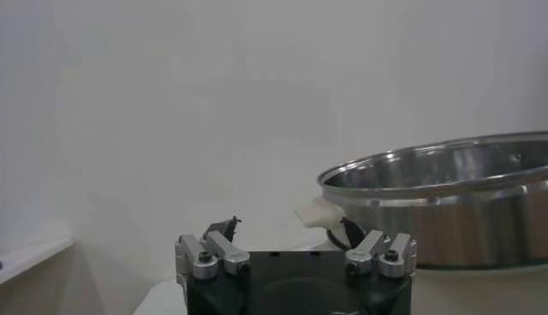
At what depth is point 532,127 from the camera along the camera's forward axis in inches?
29.62

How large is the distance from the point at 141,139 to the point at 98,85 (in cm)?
15.6

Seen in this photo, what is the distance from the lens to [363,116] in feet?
2.332

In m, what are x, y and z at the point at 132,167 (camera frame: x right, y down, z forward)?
(-0.347, 0.021, 0.679)

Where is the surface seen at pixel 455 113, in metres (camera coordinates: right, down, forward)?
(0.472, -0.118, 0.730)

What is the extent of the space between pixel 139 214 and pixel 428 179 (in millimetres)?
641

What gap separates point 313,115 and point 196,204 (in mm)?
366

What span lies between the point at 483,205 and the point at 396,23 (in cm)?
62.1

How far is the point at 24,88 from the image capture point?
0.636m

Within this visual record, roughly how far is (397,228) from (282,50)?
54.5cm

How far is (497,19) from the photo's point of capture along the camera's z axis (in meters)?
0.715

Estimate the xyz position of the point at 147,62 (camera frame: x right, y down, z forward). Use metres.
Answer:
(-0.298, -0.225, 0.653)

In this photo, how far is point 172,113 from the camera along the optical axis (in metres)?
0.672

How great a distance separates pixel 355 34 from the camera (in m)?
0.687

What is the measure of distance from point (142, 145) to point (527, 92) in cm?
100.2

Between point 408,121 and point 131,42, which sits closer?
point 131,42

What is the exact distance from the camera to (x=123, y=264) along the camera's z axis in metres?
0.706

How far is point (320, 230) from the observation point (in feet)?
2.424

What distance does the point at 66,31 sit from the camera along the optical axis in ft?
2.064
